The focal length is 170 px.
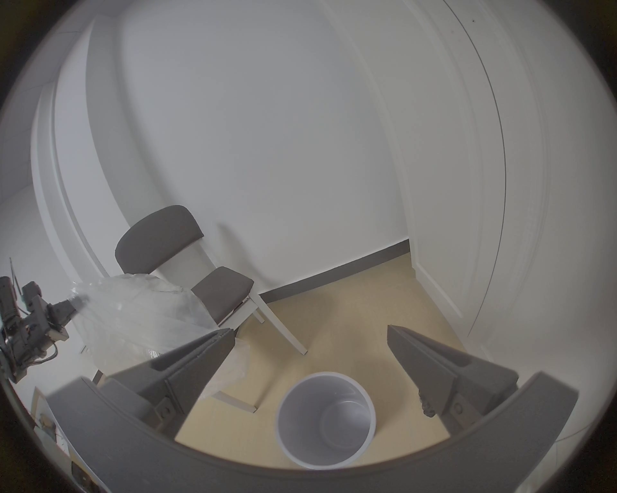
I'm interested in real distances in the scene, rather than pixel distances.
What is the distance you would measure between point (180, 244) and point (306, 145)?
0.686 meters

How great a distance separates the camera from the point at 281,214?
788mm

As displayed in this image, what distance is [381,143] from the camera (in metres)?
0.632

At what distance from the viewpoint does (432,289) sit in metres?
0.541

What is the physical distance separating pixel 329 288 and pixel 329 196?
1.681 feet

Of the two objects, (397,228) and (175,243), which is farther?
(397,228)

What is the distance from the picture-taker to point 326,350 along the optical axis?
0.629 meters

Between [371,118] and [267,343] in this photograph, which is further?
[267,343]

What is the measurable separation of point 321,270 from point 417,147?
0.748 m

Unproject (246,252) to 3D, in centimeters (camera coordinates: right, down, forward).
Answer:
(-33.8, 2.6, 88.2)

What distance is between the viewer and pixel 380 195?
745mm

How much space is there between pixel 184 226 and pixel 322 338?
78.1cm

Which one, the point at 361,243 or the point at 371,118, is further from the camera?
the point at 361,243

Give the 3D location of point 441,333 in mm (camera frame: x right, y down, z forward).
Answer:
(487, 314, 463)

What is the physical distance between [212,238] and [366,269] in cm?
89.4

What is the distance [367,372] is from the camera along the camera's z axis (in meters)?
0.483

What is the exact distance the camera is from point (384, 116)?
15.23 inches

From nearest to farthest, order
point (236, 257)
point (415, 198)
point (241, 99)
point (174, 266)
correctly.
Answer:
1. point (415, 198)
2. point (241, 99)
3. point (174, 266)
4. point (236, 257)

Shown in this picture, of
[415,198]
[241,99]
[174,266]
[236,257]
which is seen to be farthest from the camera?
[236,257]

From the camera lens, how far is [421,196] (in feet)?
1.361

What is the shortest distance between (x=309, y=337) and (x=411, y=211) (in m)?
0.681

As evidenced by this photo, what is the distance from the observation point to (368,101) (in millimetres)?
546

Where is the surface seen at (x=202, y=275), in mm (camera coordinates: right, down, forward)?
(-609, 161, 857)
